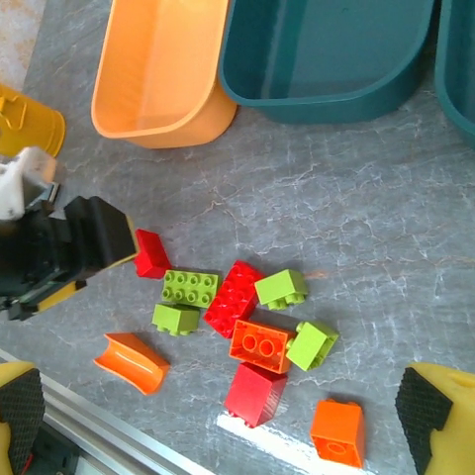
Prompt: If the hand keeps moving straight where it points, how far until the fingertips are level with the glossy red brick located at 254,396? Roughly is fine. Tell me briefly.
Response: About 15cm.

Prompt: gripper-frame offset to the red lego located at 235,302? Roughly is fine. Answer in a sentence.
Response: It's 1cm right, 13cm down and 21cm forward.

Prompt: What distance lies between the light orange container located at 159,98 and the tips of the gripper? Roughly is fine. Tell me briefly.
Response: 42cm in a straight line.

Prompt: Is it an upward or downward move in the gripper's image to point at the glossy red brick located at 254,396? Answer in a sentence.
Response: Shift down.

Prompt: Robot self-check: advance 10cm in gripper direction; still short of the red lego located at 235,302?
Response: Yep

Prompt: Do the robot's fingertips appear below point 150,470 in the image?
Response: Nope.

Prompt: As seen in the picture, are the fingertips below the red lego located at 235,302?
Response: Yep.

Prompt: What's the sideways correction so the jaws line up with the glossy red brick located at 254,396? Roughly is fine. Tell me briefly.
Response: 3cm right.

